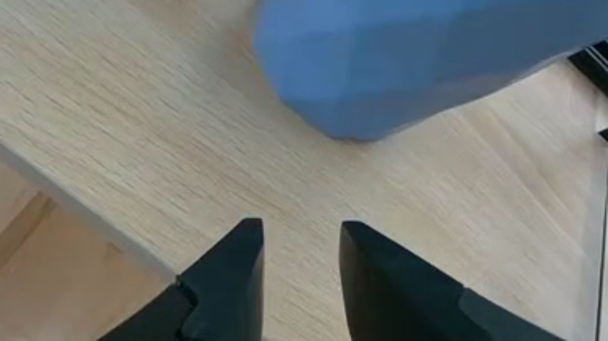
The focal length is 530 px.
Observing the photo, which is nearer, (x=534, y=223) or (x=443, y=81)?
(x=443, y=81)

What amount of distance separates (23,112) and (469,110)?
178mm

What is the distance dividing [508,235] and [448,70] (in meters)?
0.106

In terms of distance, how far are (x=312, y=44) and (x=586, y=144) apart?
18.9 cm

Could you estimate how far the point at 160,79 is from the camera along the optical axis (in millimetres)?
154

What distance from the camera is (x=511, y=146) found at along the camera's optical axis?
241 mm

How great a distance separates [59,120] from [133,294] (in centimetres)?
16.0

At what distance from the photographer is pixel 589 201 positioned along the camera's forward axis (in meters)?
0.259

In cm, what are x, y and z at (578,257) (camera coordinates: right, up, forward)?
(11.7, -3.7, 23.7)

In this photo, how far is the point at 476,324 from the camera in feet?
0.219

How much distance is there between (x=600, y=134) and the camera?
0.953ft

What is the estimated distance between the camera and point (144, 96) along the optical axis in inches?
5.88

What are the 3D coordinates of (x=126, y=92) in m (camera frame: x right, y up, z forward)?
(-0.051, 0.022, 0.147)

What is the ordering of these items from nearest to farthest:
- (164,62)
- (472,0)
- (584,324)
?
(472,0) → (164,62) → (584,324)

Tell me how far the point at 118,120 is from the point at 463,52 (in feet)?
0.302

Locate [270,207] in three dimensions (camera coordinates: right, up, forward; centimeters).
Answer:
(-1.1, -1.1, 16.0)

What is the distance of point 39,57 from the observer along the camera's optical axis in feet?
0.445

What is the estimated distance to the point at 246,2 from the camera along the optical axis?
7.24 inches

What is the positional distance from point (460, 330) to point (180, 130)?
0.353ft

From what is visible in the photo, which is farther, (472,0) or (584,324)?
(584,324)

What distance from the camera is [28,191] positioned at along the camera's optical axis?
0.257 meters

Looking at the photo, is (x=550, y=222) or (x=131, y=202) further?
(x=550, y=222)

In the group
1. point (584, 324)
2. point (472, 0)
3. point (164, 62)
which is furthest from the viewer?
point (584, 324)
